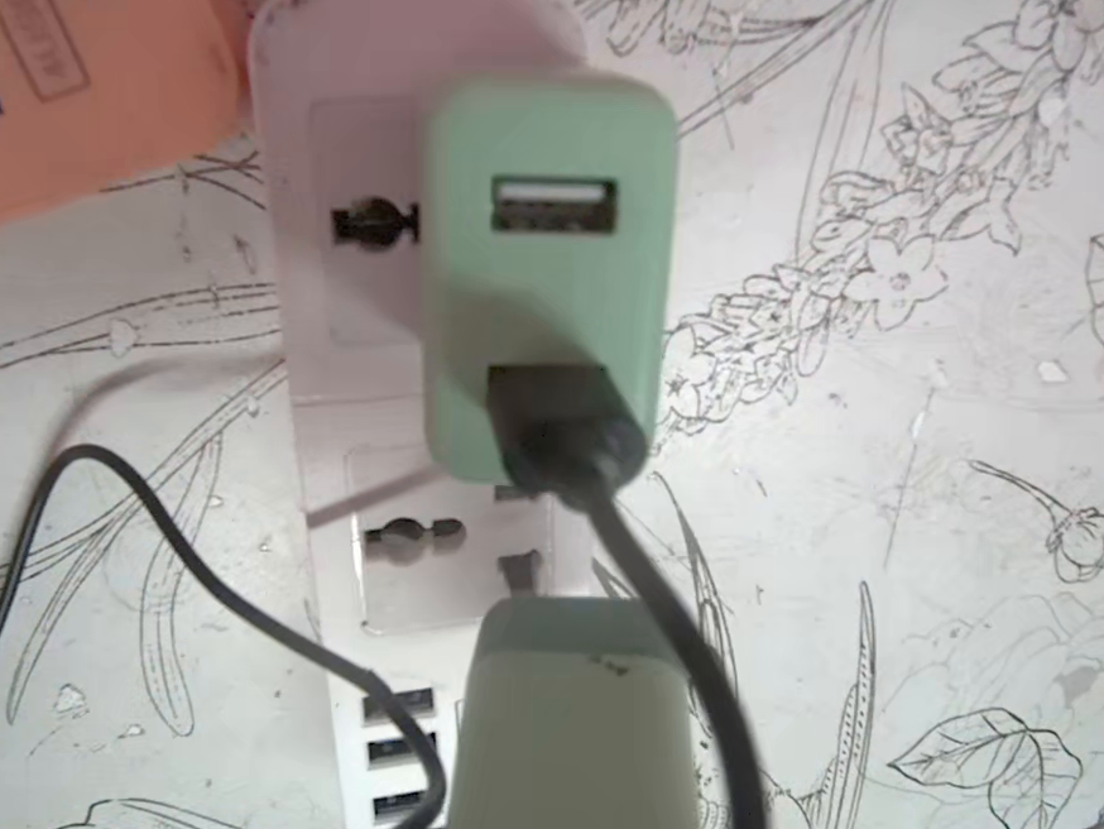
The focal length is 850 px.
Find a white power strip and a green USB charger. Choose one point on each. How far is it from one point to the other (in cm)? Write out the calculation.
White power strip: at (355, 48), depth ≈ 11.7 cm
Green USB charger: at (550, 195), depth ≈ 8.4 cm
Difference across the image ≈ 3.8 cm
Depth difference = 11.7 - 8.4 = 3.3 cm
Straight-line distance = √(difference across the image² + depth difference²) = √(3.8² + 3.3²) = 5.0 cm
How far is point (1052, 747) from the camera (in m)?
0.242
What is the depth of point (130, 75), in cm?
11.3
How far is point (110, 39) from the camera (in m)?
0.111
